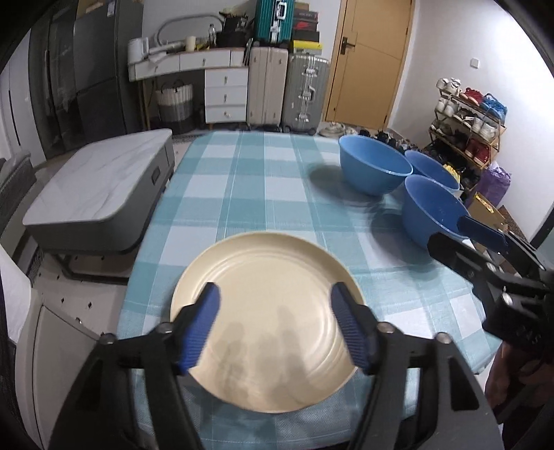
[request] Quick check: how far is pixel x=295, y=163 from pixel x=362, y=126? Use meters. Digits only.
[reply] 2.321
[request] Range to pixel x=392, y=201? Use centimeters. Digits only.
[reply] 41.6
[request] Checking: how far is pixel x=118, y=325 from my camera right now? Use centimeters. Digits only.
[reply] 18.6
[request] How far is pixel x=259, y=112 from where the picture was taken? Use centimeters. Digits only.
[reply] 156.0
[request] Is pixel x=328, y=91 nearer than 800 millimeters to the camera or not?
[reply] no
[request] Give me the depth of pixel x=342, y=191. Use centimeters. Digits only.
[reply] 41.6
